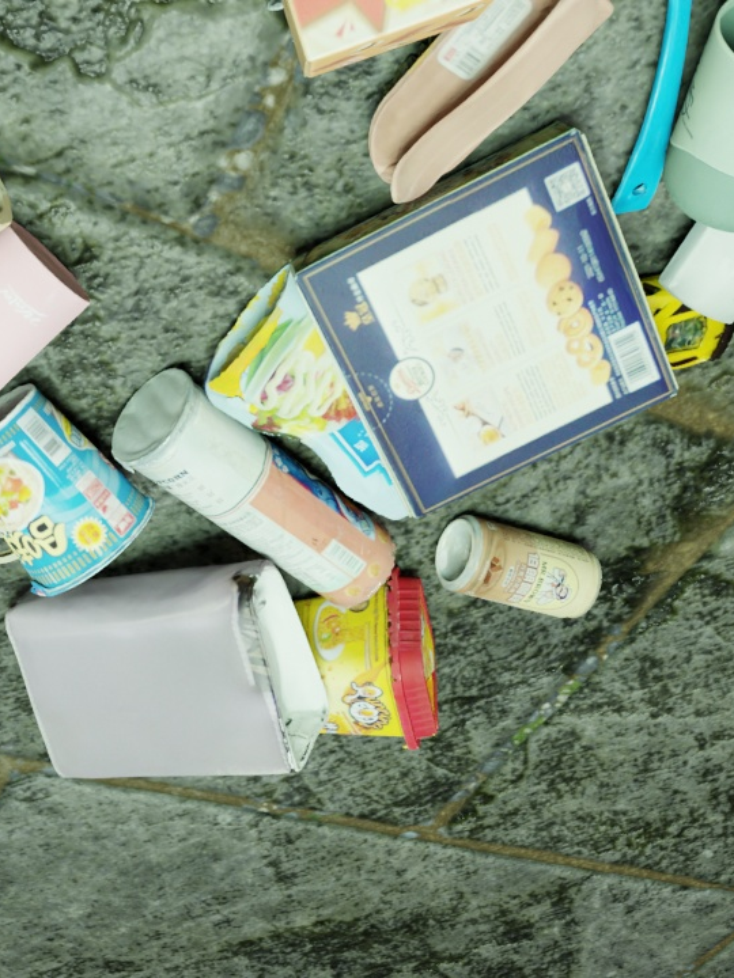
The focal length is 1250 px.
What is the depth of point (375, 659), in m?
0.90
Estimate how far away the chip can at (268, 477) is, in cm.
84.7
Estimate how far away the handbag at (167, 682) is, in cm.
89.0
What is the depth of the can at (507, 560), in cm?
94.1
